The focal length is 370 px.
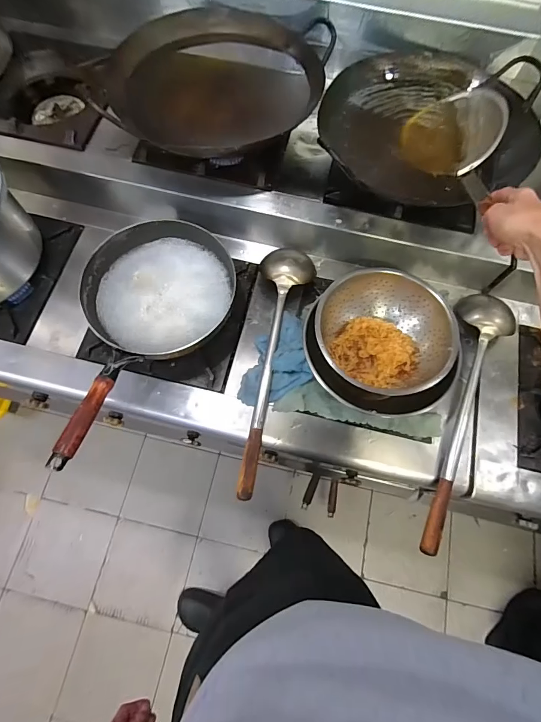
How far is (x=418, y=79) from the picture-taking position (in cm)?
77.1

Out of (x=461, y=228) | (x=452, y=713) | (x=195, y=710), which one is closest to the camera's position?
(x=452, y=713)

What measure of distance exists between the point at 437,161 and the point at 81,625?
1.714 meters

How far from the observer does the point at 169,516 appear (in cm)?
138.3

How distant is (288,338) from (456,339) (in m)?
0.300

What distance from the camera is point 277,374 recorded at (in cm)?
72.0

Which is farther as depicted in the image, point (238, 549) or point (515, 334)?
point (238, 549)

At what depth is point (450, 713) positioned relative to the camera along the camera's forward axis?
229mm

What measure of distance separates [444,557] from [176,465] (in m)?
1.043

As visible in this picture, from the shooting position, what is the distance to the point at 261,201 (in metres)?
0.757

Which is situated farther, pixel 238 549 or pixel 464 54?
pixel 238 549

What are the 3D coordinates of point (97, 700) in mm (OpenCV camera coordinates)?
(-563, 1104, 1209)

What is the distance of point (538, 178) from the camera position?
0.791 metres

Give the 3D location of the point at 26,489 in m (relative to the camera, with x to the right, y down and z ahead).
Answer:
(-0.929, 0.489, 1.419)

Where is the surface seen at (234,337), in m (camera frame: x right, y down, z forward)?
(-0.072, -0.048, 0.753)

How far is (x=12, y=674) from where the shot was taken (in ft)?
4.112

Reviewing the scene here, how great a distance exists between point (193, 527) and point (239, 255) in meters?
1.047

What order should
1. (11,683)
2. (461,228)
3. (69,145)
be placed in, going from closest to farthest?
(461,228) < (69,145) < (11,683)

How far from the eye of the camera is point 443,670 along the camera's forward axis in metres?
0.261

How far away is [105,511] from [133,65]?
136.6 centimetres

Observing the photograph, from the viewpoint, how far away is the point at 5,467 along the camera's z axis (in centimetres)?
145.6

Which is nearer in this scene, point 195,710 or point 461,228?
point 195,710

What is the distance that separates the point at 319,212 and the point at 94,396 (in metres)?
0.544
